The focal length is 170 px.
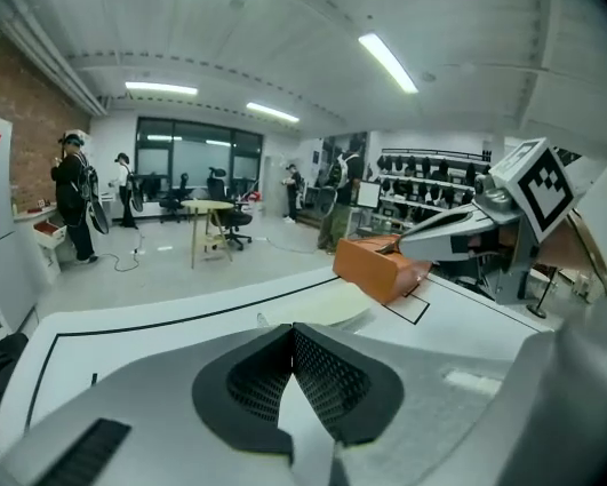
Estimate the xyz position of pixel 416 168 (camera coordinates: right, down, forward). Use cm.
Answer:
(204.7, -131.0, 265.5)

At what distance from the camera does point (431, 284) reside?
0.384 metres

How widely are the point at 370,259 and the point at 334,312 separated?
0.137m

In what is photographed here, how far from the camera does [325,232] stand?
292.0 cm

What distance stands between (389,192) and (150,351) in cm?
366.1

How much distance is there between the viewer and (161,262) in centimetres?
172.9

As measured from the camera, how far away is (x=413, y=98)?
219.6 centimetres

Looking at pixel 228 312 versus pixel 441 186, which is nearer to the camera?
pixel 228 312

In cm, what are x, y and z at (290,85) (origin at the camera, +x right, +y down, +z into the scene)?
(-19.4, -293.6, 249.6)

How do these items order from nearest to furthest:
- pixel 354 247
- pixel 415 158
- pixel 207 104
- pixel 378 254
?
1. pixel 378 254
2. pixel 354 247
3. pixel 415 158
4. pixel 207 104

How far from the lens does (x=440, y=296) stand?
0.328 m

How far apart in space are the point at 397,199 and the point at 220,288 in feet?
10.331

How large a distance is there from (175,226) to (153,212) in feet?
3.258

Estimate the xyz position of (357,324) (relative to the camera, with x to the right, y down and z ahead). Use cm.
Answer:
(8.0, 12.1, 24.0)

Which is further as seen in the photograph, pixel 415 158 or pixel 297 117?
pixel 297 117

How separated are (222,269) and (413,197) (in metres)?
3.311

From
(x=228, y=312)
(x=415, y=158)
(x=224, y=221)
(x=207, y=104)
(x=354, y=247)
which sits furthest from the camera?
(x=207, y=104)

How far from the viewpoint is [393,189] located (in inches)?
116.32

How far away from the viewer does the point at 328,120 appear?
372.3 centimetres

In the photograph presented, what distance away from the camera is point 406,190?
2.814 m

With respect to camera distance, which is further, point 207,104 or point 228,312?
point 207,104

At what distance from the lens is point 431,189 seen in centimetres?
245.5

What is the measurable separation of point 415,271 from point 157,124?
18.052ft
